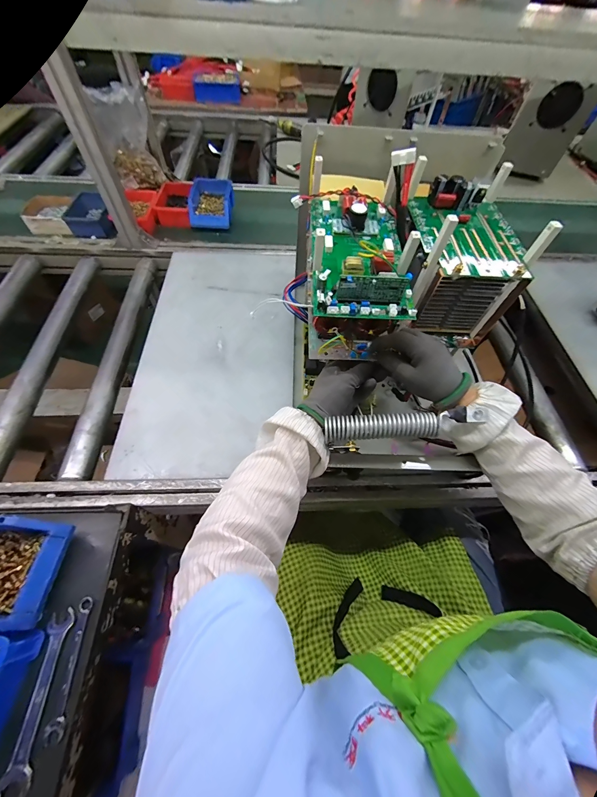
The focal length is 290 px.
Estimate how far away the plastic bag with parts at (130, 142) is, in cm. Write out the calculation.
Opposite edges: (112, 83), (143, 189)
Real size across the line of sight ≈ 29.5 cm
Size in the image = √((143 - 112)² + (189 - 83)²) = 110 px
Depth = focal length × real size / size in the image = 290 × 29.5 / 110 = 77.8 cm
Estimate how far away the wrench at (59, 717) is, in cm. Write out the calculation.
Opposite edges: (91, 598), (50, 745)
Real size across the line of sight ≈ 17.9 cm
Size in the image = √((91 - 50)² + (745 - 598)²) = 153 px
Depth = focal length × real size / size in the image = 290 × 17.9 / 153 = 33.9 cm
